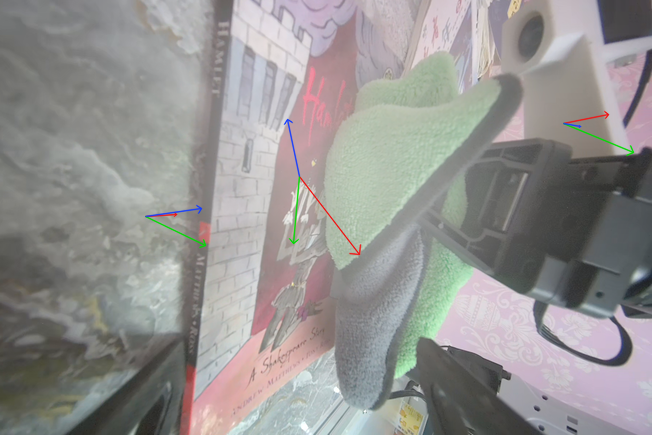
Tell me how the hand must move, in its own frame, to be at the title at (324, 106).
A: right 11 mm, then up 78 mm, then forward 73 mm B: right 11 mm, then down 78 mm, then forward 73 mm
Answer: A
